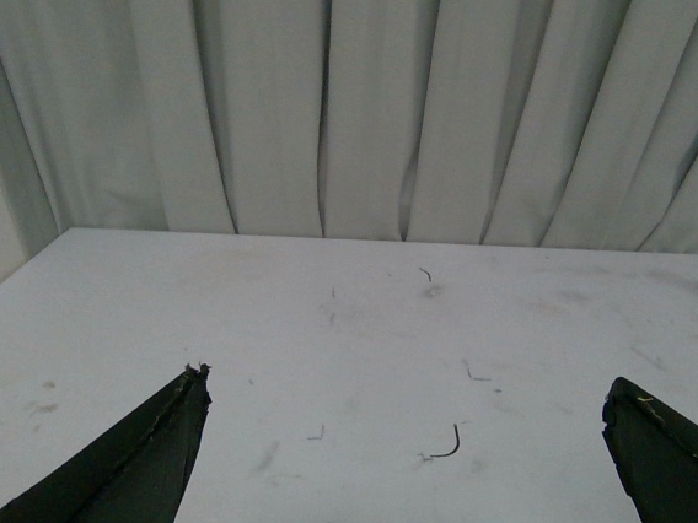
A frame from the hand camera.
1. which is nearer, the spot at [312, 269] or the spot at [634, 357]
The spot at [634, 357].
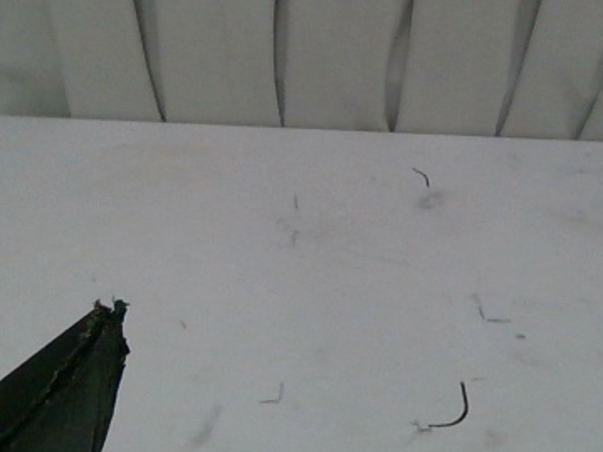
2. which is nearer, the spot at [545, 237] or the spot at [390, 315]
The spot at [390, 315].
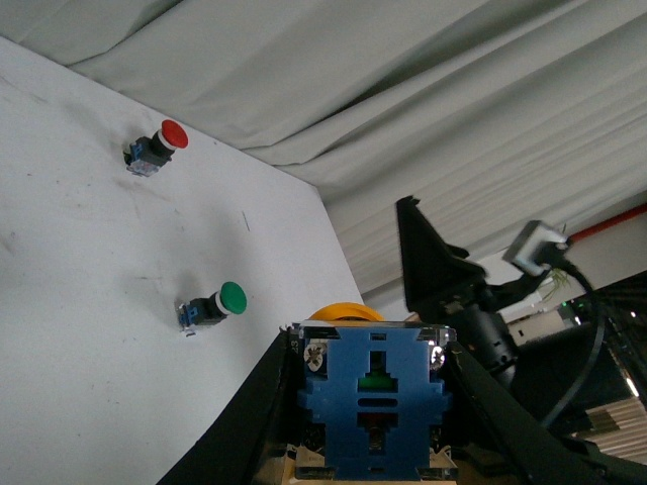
3. which is nearer, the spot at [332, 230] or the spot at [558, 365]
The spot at [558, 365].
